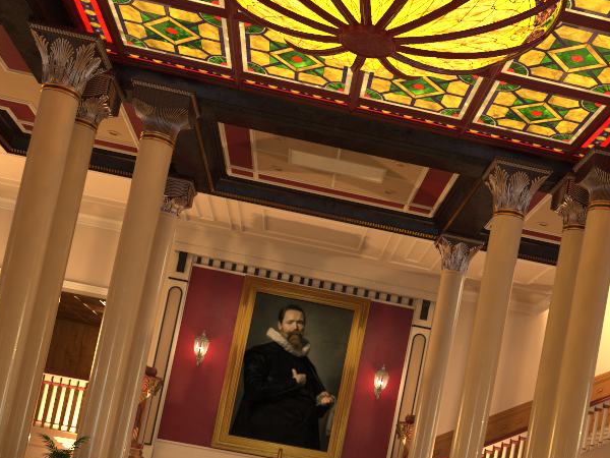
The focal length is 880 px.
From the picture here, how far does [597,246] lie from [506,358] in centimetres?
928

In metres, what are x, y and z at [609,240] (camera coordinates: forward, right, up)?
(8.98, 3.11, -0.10)

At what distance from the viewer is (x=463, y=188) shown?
463 inches

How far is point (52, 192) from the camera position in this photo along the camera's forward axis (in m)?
9.01

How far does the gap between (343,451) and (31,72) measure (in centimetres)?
924

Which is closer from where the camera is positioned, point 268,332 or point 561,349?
point 561,349

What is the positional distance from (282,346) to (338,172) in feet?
19.6

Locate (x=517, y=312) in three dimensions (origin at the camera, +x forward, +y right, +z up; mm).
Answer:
(18110, 4422, -1693)

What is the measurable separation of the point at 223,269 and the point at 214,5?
9563 millimetres

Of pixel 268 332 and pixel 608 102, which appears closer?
pixel 608 102

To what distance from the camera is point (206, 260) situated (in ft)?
59.0

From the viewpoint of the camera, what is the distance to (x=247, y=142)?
12.1m

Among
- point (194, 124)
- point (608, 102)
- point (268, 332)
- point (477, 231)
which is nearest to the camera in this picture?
point (608, 102)

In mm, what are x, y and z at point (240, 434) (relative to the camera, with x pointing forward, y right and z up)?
(17063, -1245, -3965)

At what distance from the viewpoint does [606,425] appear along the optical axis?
57.6 ft

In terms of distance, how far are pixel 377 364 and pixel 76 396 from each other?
898cm

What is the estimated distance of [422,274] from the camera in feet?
57.5

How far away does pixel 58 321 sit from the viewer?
2312 centimetres

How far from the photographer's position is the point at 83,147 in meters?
9.97

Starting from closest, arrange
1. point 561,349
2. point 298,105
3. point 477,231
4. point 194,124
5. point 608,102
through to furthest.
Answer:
point 608,102 < point 561,349 < point 298,105 < point 194,124 < point 477,231

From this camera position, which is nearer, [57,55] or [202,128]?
[57,55]

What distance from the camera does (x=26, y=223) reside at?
8.84m

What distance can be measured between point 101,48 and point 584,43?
4.59 m
